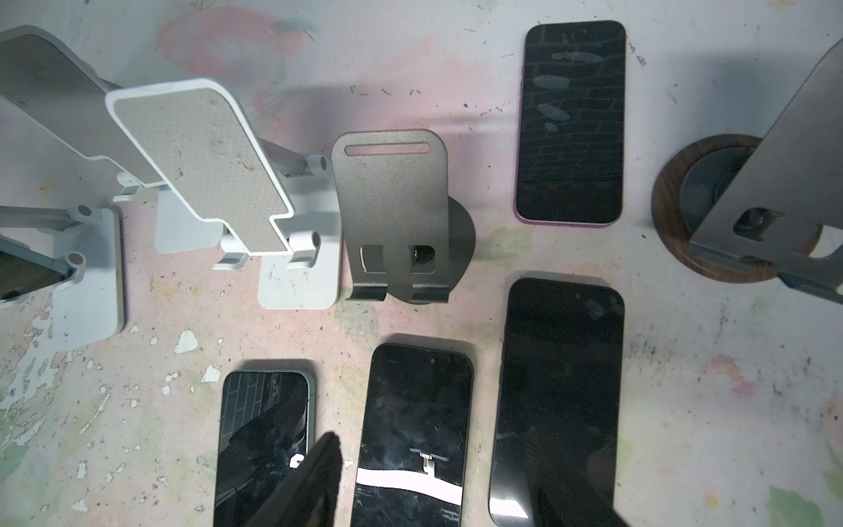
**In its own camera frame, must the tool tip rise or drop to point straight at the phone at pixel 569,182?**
up

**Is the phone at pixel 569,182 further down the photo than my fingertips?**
no

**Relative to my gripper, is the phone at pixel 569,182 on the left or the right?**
right

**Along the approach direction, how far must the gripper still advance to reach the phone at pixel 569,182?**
15.2 cm

